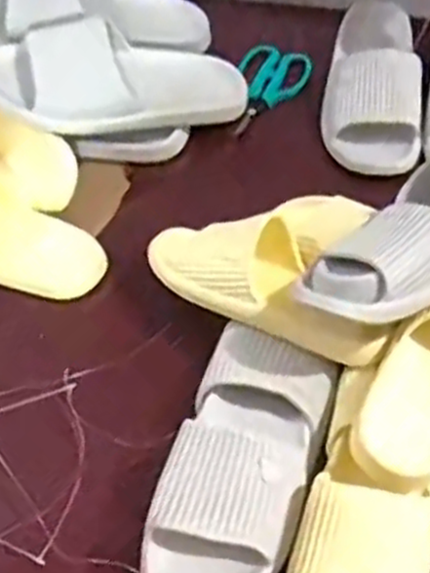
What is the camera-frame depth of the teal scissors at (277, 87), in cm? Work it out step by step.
Edges: (236, 126), (312, 71)
Physical span across the line of sight ~ 11.0 cm
Span in pixels = sqrt((312 - 236)**2 + (126 - 71)**2) = 94 px
Focal length ~ 770 px
Depth = focal length * physical span / span in pixels = 770 * 11.0 / 94 = 90.1 cm
